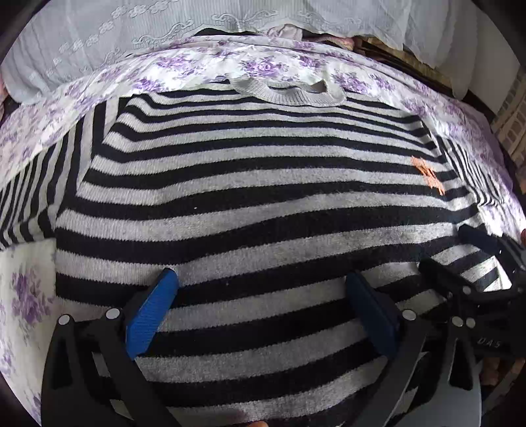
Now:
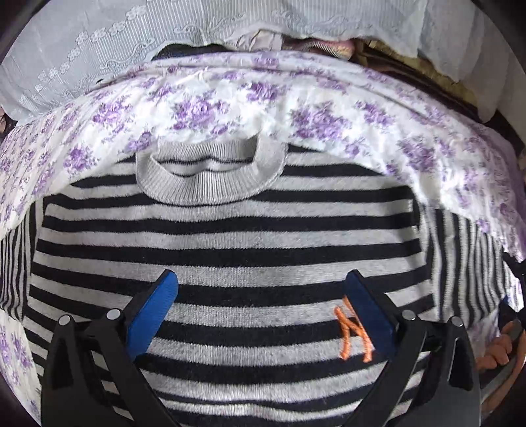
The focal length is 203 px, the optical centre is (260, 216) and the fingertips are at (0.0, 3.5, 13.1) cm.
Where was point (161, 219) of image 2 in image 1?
[277, 109]
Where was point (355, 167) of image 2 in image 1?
[384, 104]
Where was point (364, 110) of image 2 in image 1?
[376, 80]
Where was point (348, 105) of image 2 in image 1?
[365, 76]
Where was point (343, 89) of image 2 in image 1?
[359, 67]
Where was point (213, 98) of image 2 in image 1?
[274, 61]
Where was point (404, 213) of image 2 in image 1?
[420, 128]
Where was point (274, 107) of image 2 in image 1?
[320, 71]
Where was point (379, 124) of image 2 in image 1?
[386, 89]
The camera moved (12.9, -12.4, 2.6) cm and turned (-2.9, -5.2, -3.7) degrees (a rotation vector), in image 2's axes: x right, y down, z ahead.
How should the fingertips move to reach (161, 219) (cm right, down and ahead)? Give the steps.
Same point in image 1: (277, 109)
Lens distortion: too large to triangulate
Depth by eye ≈ 16.0 cm
Right of the camera ≈ -8.6 cm
Down from the camera ≈ 0.3 cm
From the fingertips = (right, down, depth) − fingertips = (-8.6, 0.3, 16.0) − (0.0, 3.5, 13.1) = (-8.6, -3.2, 2.9) cm
Between the fingers? no
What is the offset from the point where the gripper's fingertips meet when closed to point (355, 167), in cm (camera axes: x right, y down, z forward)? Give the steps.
Same point in image 1: (384, 104)
Lens distortion: too large to triangulate
Depth by eye ≈ 18.9 cm
Right of the camera ≈ 9.8 cm
Down from the camera ≈ -5.1 cm
From the fingertips = (right, down, depth) − fingertips = (9.8, -5.1, 18.9) − (0.0, 3.5, 13.1) = (9.8, -8.6, 5.8) cm
Between the fingers? no
